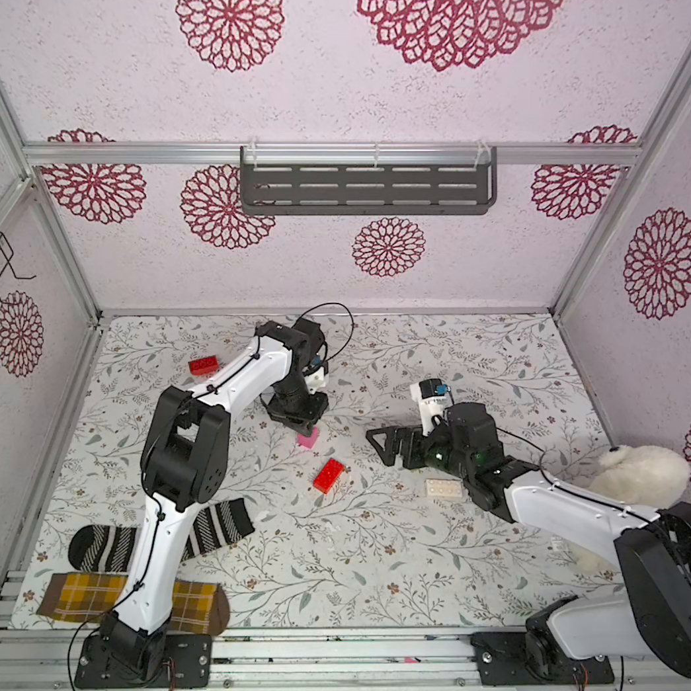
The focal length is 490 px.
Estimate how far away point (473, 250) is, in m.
1.16
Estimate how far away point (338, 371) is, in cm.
113.1
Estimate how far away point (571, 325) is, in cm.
126.0
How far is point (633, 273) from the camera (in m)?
1.02
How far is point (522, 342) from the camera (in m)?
1.18
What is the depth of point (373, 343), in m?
1.18
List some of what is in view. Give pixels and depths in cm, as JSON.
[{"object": "red flat lego brick", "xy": [332, 471], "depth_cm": 94.6}, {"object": "yellow brown plaid sock", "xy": [198, 608], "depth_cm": 80.4}, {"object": "cream lego plate", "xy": [432, 487], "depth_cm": 92.4}]
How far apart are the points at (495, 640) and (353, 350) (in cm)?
63.5
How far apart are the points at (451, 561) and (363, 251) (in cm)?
68.7
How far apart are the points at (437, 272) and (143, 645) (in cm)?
97.4
